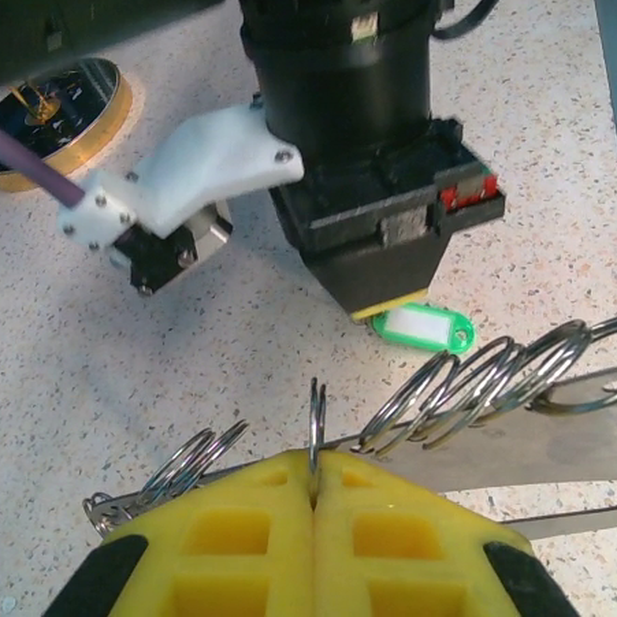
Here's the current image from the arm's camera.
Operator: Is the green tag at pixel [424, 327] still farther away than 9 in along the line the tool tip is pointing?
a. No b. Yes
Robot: a.
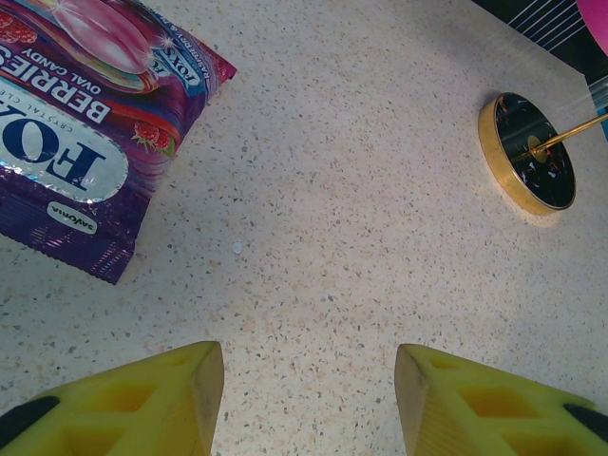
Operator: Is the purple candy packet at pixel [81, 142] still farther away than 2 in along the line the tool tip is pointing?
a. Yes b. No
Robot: a.
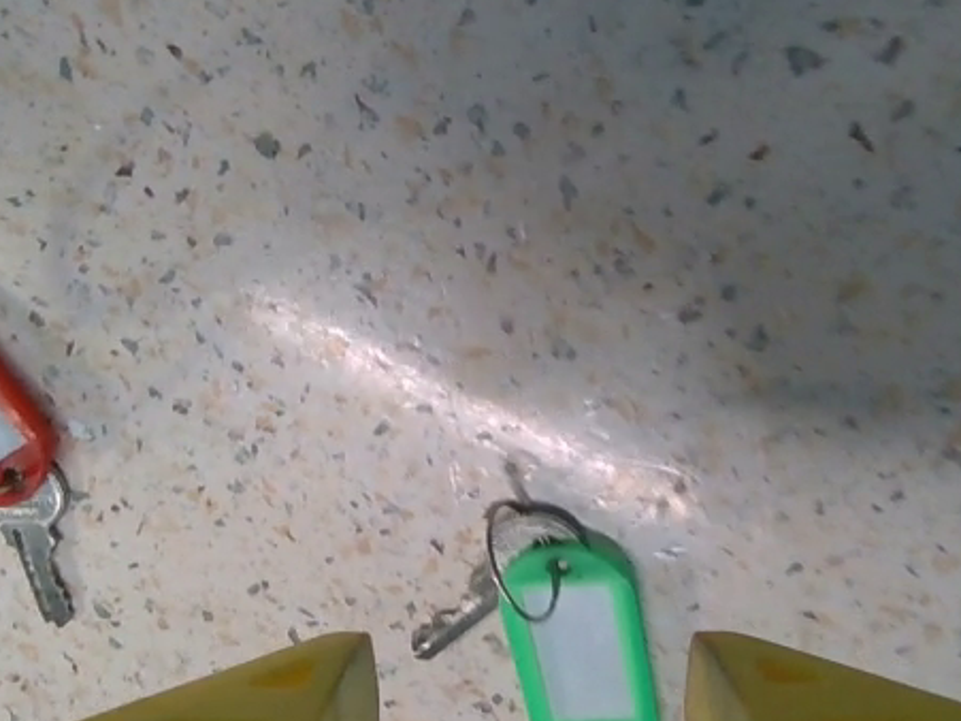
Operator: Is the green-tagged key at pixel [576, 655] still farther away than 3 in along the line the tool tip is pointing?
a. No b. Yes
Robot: a.
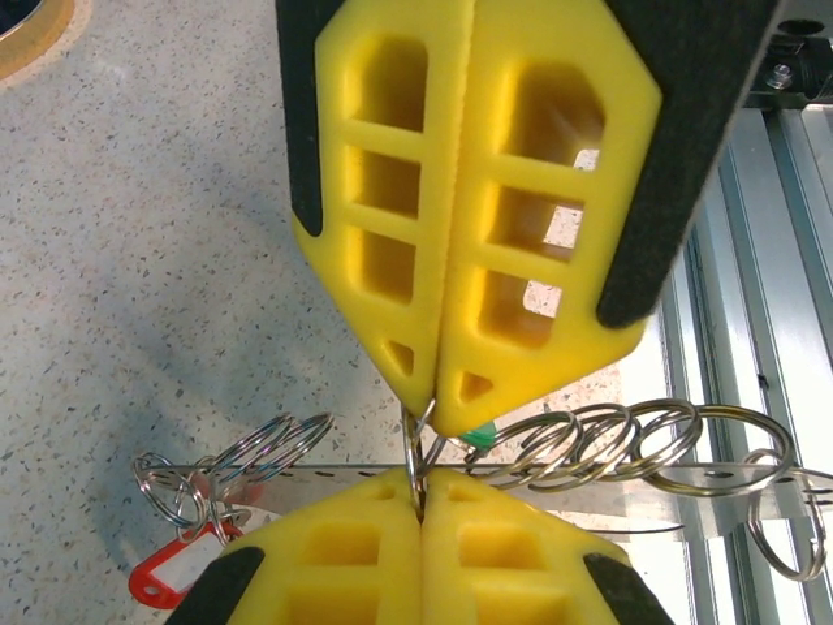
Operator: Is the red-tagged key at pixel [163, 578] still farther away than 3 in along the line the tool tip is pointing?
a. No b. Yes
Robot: a.
